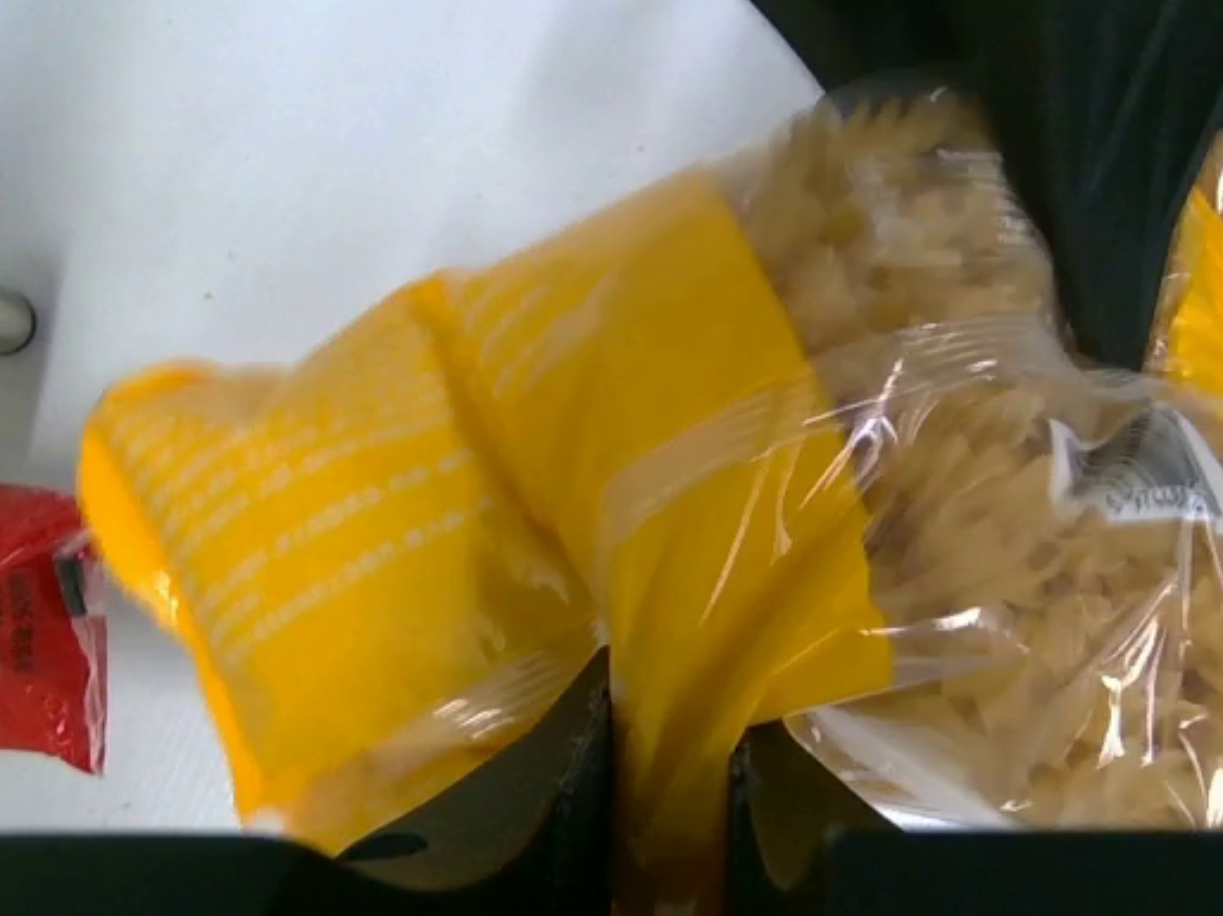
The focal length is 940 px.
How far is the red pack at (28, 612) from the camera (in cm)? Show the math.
Physical size ≈ 7.4 cm
Edge pixels: (28, 488), (28, 750)
Size in the image = 750 - 488 = 262 px
Distance from the camera = focal length × physical size / size in the image = 940 × 7.4 / 262 = 26.5 cm
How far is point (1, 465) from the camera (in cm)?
34.5
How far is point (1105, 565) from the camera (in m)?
0.133
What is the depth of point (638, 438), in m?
0.131
